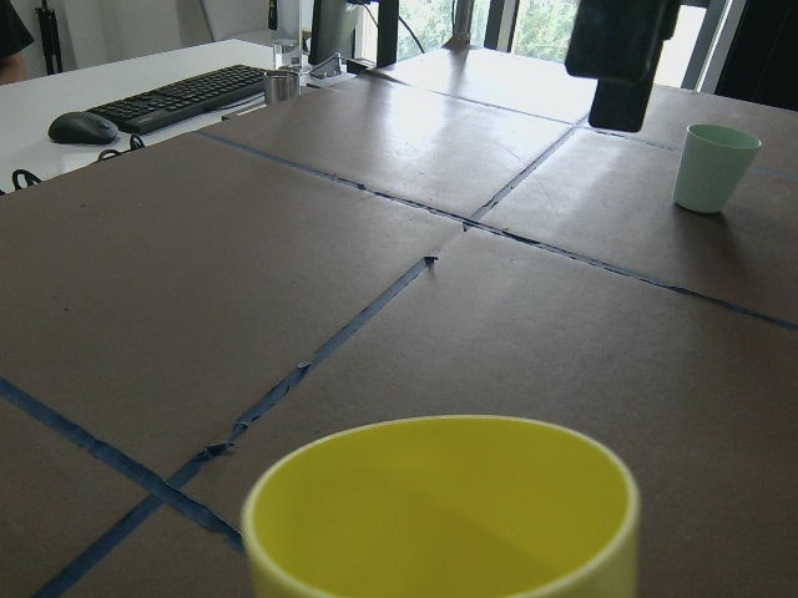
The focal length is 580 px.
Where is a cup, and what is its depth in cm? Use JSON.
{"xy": [447, 505], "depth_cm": 15.3}
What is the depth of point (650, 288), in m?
0.52
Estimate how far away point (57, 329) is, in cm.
41.5
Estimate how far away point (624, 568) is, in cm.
10.8
